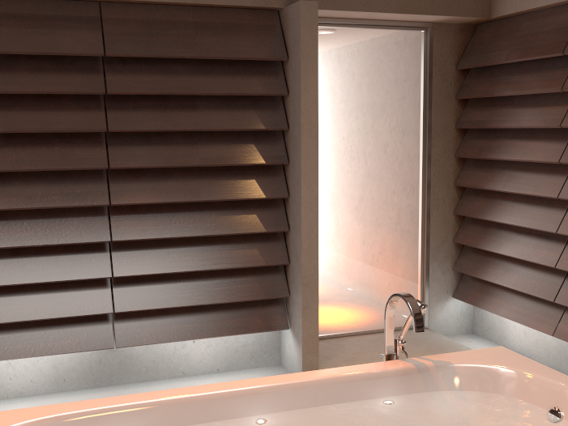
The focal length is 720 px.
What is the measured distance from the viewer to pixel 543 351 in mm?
4279

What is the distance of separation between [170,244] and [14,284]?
0.82 m

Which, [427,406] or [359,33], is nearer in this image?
[427,406]

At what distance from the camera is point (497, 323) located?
468 centimetres

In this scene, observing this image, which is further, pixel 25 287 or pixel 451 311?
pixel 451 311

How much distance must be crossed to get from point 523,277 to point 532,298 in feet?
0.44

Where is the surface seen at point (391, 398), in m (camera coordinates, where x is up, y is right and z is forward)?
(-0.63, 0.37, 2.47)

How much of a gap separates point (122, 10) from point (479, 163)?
7.85 feet

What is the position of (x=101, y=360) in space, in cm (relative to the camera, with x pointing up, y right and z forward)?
(-81, -100, 394)

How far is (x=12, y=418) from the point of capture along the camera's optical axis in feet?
6.88

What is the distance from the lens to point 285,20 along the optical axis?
3.95 m

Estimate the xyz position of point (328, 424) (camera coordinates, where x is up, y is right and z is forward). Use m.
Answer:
(-0.66, 0.14, 2.25)

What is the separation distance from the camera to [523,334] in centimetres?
444

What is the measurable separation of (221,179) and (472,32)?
2.01 meters

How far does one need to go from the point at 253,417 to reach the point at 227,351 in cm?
189

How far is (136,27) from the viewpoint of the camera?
3.72 m

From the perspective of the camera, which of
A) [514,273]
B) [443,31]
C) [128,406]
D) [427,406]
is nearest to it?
[128,406]

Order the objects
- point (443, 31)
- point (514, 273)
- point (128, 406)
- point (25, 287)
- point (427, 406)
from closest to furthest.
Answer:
point (128, 406) < point (427, 406) < point (25, 287) < point (514, 273) < point (443, 31)

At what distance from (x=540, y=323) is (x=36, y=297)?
2741 mm

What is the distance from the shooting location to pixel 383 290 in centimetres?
471

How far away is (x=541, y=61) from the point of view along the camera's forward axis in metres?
4.05

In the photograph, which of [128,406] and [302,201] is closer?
[128,406]

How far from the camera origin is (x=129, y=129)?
368 cm
